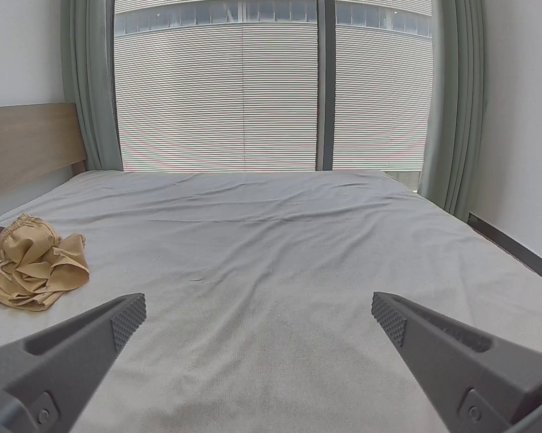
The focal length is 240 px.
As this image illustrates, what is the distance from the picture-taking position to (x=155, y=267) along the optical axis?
592 mm

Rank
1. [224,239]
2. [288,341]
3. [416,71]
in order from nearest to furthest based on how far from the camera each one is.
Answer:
1. [288,341]
2. [224,239]
3. [416,71]

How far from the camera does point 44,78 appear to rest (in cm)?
95.1

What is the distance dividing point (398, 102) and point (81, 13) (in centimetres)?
212.8

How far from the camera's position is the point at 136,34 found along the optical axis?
1180 mm

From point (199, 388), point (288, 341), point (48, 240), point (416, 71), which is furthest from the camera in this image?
point (416, 71)

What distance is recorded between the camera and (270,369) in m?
0.36

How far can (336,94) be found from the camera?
133.9 centimetres

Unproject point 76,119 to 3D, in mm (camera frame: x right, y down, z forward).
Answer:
(-1284, -591, 1230)

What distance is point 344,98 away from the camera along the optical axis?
1352 millimetres

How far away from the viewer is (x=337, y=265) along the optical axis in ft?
2.02

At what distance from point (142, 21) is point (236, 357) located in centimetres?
185.0

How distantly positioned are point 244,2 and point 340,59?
2.348 ft

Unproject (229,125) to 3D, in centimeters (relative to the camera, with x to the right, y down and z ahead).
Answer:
(-27.0, -58.1, 148.0)

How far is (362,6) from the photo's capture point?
1.12 meters

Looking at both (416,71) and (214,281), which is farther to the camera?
(416,71)

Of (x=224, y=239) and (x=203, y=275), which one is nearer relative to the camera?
(x=203, y=275)

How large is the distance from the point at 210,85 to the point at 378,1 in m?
1.24

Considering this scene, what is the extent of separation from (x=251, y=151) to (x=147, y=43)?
1.01 metres

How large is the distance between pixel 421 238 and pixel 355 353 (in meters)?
0.50

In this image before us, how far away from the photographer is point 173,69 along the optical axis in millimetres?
1303

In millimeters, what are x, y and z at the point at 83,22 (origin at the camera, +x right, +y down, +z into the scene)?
(-1168, -1149, 939)

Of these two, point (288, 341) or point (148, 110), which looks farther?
point (148, 110)
